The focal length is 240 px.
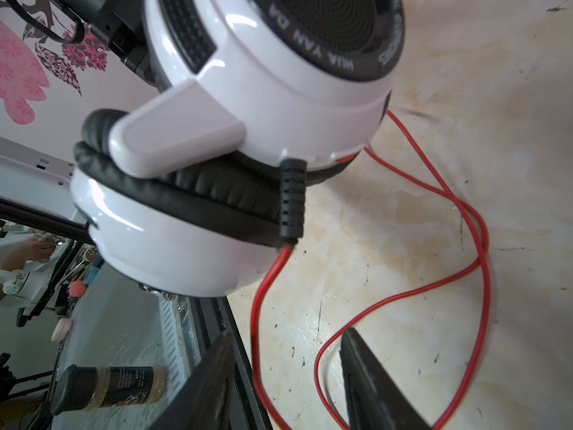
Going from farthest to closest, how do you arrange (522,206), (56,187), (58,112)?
1. (58,112)
2. (56,187)
3. (522,206)

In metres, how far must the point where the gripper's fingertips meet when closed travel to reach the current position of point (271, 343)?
0.174

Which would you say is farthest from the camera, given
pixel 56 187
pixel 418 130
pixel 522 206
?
pixel 56 187

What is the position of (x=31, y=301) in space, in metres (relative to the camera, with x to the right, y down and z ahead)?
(-1.048, 0.332, 1.001)

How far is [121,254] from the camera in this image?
0.077 m

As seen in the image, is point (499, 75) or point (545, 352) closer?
point (545, 352)

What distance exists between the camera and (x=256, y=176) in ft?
0.279

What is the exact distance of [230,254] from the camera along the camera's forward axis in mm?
83

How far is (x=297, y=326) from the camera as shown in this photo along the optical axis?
0.790 feet

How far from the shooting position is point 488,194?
18.0 centimetres

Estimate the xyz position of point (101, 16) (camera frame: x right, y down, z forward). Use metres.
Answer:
(-0.128, -0.129, 0.160)

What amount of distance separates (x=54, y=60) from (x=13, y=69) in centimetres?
7.2

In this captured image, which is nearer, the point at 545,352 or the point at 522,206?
the point at 545,352

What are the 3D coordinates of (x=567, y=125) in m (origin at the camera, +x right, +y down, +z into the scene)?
(0.195, -0.058, 0.165)

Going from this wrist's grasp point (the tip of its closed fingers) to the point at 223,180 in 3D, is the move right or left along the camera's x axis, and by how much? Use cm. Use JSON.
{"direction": "left", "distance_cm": 1.9}

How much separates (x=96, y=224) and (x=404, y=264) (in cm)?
20.2

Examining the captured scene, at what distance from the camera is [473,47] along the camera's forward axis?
229 mm

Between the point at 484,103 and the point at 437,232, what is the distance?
115 millimetres

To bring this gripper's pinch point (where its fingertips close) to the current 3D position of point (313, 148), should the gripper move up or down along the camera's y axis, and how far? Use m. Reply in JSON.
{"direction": "up", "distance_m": 0.066}

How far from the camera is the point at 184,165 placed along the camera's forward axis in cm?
7.0

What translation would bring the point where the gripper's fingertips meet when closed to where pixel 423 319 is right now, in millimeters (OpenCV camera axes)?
(100, 24, 82)

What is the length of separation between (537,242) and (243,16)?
0.673 feet

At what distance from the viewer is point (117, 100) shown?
56.6 centimetres

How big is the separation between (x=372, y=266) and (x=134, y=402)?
328 mm

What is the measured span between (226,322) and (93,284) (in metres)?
0.624

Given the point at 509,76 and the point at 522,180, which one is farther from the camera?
the point at 509,76

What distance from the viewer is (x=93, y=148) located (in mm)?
71
